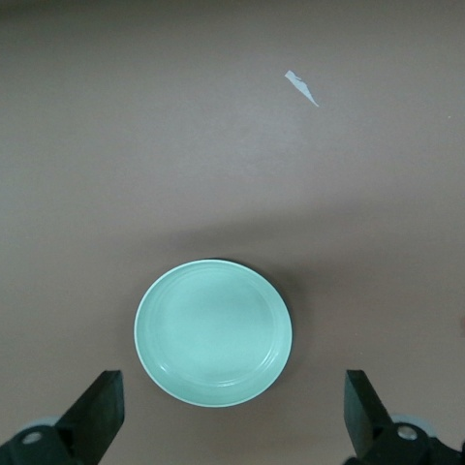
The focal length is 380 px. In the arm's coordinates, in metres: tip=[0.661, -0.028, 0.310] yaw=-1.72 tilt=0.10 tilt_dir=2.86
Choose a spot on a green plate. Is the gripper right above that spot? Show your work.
Green plate: at (213, 329)
Spot straight below the gripper: (253, 238)
Offset right in the picture ≈ -0.055 m
Offset up in the picture ≈ -0.119 m
Picture right, in the arm's axes = (cos(yaw), sin(yaw)) = (cos(-1.72), sin(-1.72)) = (-0.149, -0.989)
Picture up, in the arm's axes = (-sin(yaw), cos(yaw)) = (0.989, -0.149)
Move = offset right × picture right + offset up × picture up = -0.055 × (-0.149, -0.989) + (-0.119) × (0.989, -0.149) = (-0.109, 0.072) m
Goal = tip + move = (0.661, -0.028) + (-0.109, 0.072) = (0.552, 0.044) m
Distance to move = √((-0.109)² + 0.072²) = 0.131 m
Lined up (within 0.02 m)? 0.131 ≥ 0.02, so no
